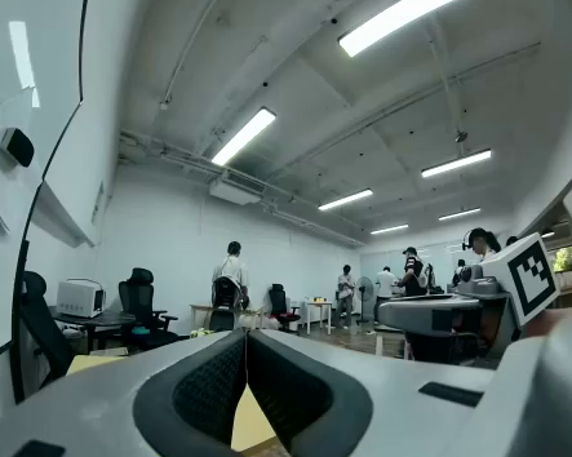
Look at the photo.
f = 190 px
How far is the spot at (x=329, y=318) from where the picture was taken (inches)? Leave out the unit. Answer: 172.5
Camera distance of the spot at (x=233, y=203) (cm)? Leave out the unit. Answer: 419.5
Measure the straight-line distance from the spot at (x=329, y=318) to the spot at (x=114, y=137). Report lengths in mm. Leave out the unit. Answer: 5254
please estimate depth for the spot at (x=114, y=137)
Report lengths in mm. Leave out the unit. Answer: 1710
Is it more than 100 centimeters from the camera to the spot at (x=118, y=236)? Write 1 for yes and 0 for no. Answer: 1
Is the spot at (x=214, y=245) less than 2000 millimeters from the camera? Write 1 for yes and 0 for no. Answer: 0
